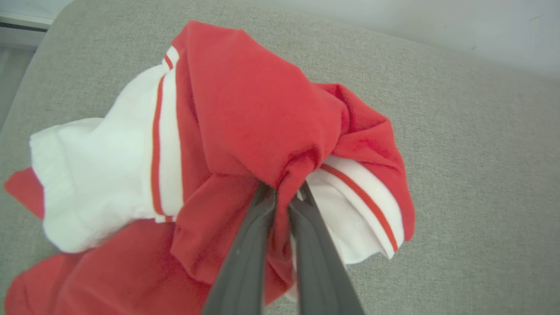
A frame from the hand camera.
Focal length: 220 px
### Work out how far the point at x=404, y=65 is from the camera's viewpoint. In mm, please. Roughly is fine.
220

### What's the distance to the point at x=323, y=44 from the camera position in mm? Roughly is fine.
214

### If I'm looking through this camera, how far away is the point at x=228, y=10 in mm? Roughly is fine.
218

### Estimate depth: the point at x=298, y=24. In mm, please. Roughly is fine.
222

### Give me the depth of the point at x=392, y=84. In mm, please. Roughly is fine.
208

